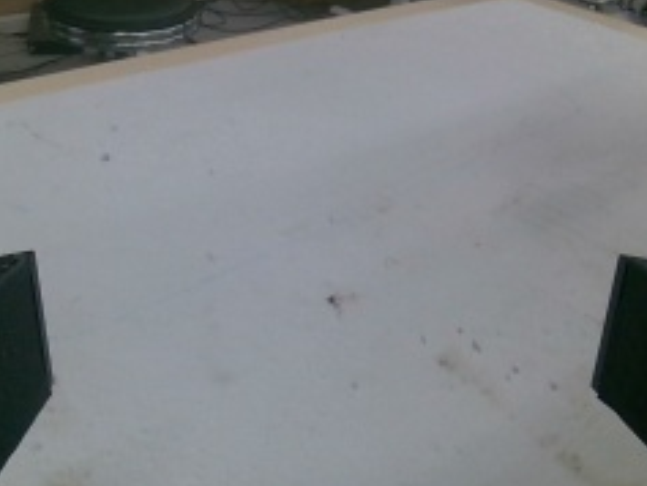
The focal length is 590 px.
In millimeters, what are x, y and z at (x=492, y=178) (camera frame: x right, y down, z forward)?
(93, -35, 342)

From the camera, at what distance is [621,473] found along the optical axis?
198 mm

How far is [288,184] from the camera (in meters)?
0.312

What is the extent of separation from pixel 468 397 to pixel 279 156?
0.175 m

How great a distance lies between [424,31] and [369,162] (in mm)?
250

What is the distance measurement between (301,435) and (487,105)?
30.3 cm

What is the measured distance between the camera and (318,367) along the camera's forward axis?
8.47 inches

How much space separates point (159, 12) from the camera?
1120 mm

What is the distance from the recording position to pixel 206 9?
2.413m

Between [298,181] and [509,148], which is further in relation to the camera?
[509,148]

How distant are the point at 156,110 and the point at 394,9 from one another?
368mm

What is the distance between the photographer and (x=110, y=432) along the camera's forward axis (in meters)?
0.181

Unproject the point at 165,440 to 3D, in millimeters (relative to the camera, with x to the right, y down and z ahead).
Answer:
(-50, 63, 182)

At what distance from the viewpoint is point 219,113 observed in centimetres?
36.8

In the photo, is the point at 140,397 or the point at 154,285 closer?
the point at 140,397

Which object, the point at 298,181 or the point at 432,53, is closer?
the point at 298,181

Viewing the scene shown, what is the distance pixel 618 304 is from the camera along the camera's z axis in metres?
0.099

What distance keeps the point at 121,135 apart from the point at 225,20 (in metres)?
2.181

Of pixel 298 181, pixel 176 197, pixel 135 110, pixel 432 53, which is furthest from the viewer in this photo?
pixel 432 53

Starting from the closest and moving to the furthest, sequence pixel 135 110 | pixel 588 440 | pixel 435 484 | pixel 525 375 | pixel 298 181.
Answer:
pixel 435 484 → pixel 588 440 → pixel 525 375 → pixel 298 181 → pixel 135 110

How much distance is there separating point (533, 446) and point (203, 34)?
2214 mm

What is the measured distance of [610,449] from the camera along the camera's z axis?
0.205m

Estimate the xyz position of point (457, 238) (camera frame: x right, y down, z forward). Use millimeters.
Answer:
(63, -2, 291)
